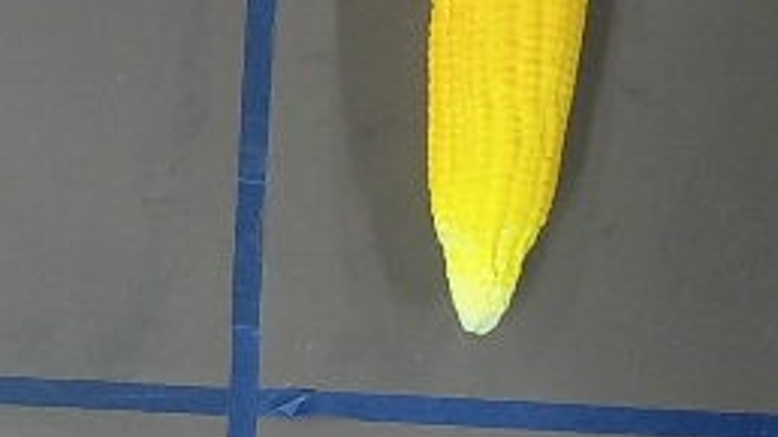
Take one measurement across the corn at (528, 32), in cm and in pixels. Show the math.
Actual span ≈ 4.6 cm
Endpoints: (433, 25), (581, 37)
Apparent span = sqrt((581 - 433)^2 + (37 - 25)^2) = 148 px
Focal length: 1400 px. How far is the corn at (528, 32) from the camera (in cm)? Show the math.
Distance = focal length * actual span / apparent span = 1400 * 4.6 / 148 = 43.5 cm
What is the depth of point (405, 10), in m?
0.477
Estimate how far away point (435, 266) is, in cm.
48.7
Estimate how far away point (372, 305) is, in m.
0.489
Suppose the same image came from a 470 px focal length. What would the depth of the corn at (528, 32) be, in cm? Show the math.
Distance = focal length * actual span / apparent span = 470 * 4.6 / 148 = 14.6 cm
